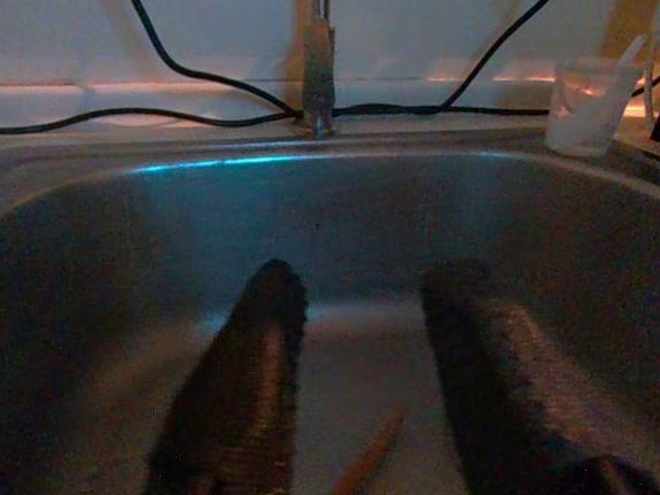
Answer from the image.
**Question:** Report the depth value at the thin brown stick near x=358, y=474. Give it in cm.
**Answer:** Its depth is about 31.3 cm.

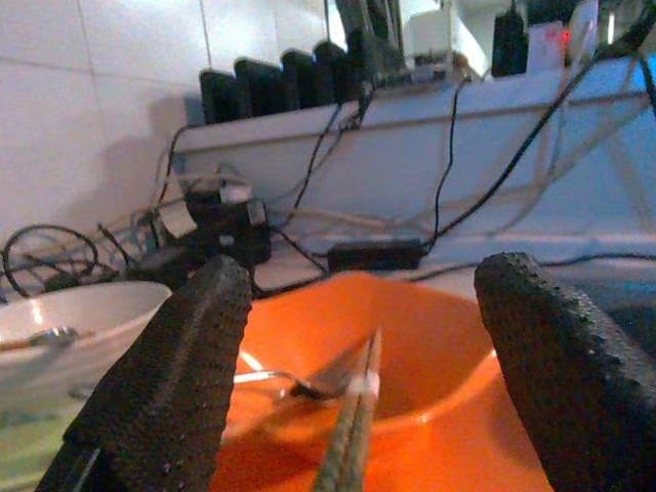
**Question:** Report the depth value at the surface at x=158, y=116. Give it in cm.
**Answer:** Its depth is about 74.8 cm.

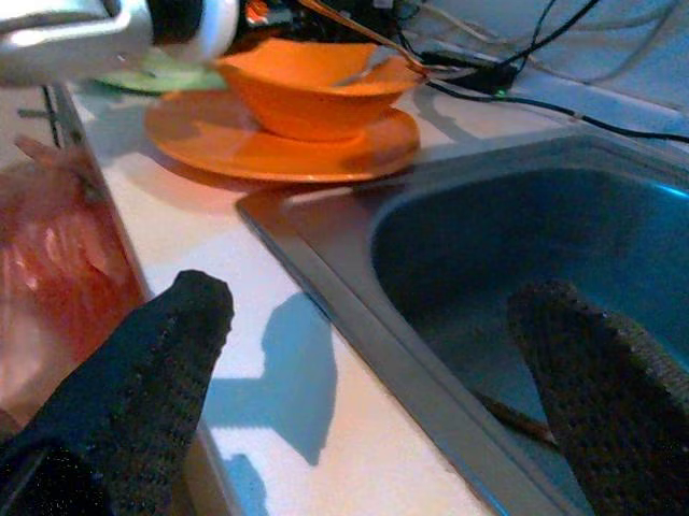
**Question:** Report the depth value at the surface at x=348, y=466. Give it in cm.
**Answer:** Its depth is about 14.1 cm.

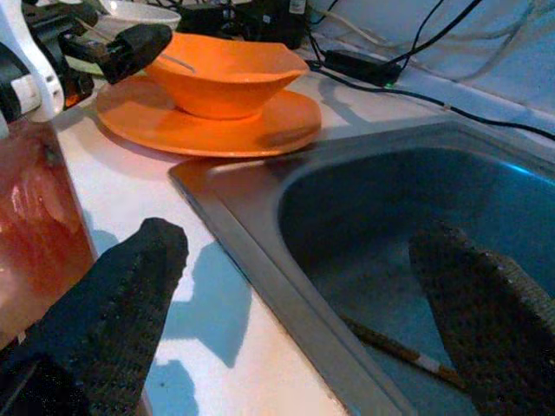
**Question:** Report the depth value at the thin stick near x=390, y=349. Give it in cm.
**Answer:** Its depth is about 36.2 cm.

